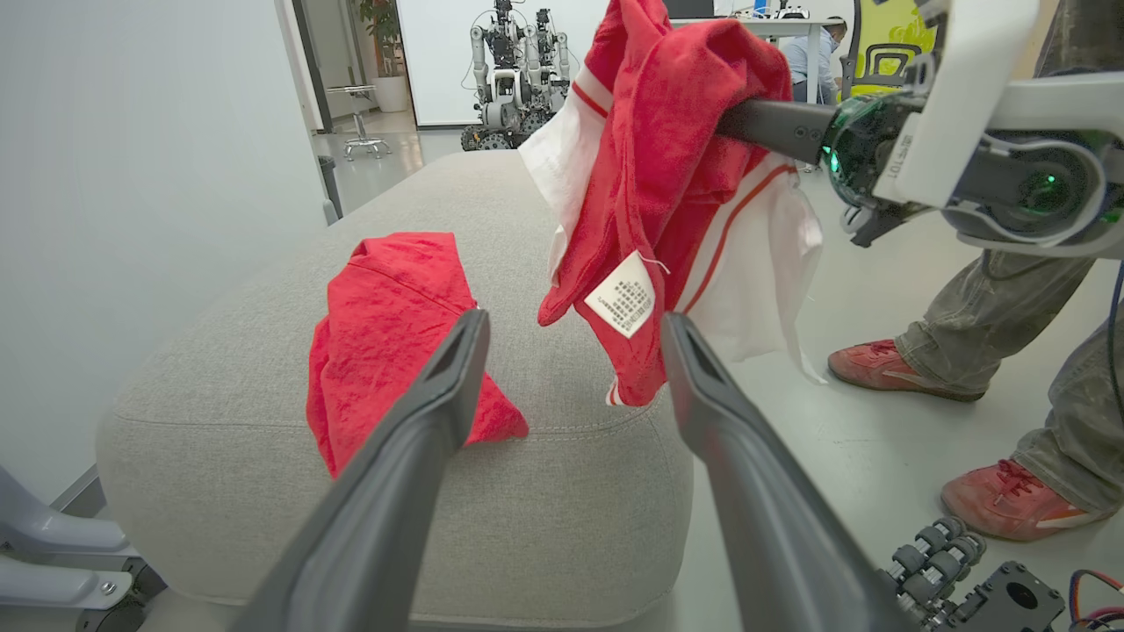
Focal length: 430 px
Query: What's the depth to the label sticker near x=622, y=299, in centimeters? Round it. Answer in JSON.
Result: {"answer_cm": 17}
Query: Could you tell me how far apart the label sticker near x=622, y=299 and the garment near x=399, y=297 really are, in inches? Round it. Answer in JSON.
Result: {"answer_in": 8}
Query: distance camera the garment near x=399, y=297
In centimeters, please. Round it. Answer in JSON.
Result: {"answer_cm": 32}
